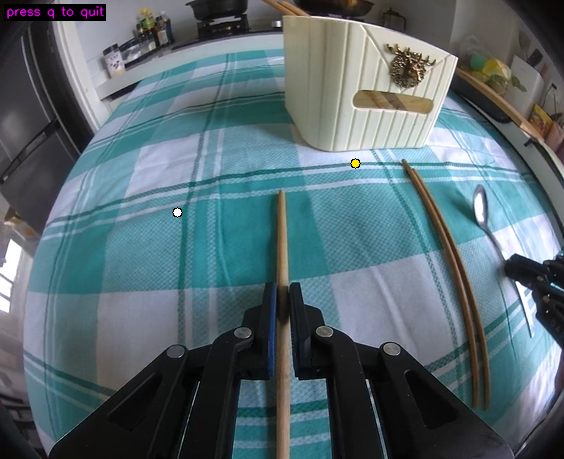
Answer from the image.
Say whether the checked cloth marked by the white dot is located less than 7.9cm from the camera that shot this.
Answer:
No
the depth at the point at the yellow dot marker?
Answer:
Approximately 18.5cm
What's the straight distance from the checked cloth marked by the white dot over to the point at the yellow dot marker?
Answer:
Approximately 16.2cm
